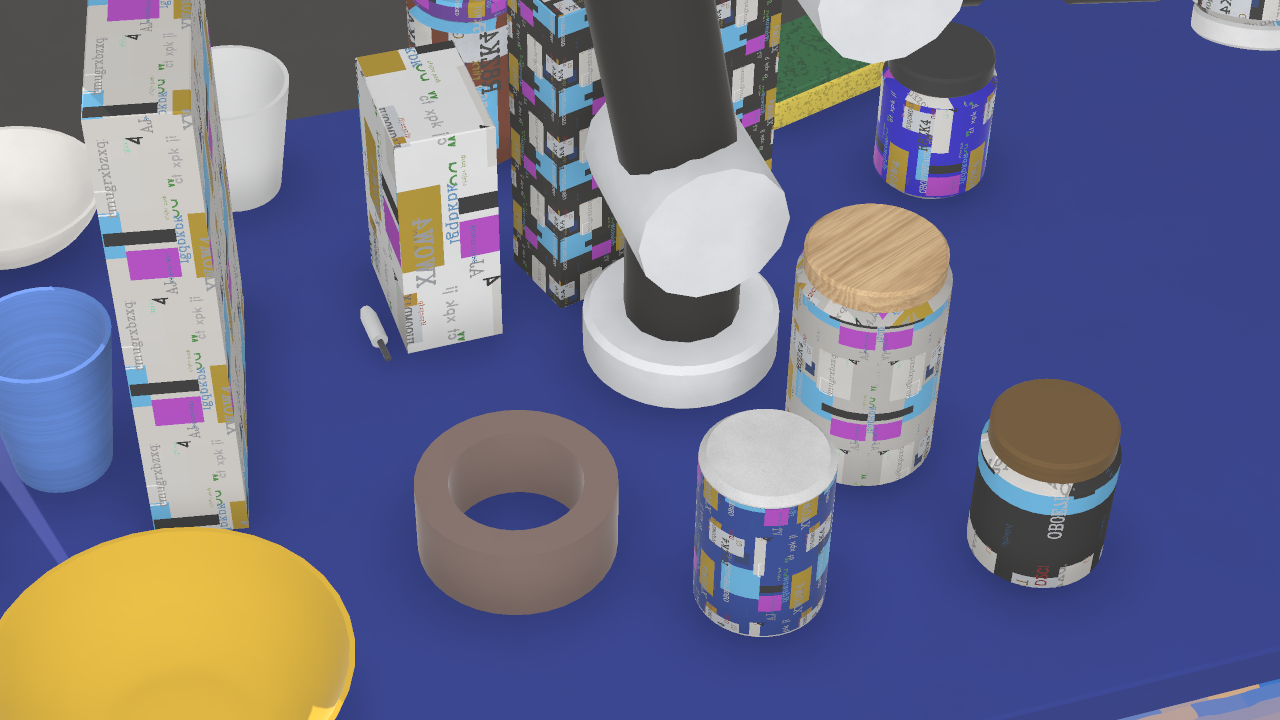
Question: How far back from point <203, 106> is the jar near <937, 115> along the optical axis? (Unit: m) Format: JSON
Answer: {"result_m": 0.28}

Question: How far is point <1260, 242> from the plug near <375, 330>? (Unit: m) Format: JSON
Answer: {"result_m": 0.58}

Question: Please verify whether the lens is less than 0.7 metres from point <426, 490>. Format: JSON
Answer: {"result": false}

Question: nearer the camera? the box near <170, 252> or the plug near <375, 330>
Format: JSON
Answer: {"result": "box"}

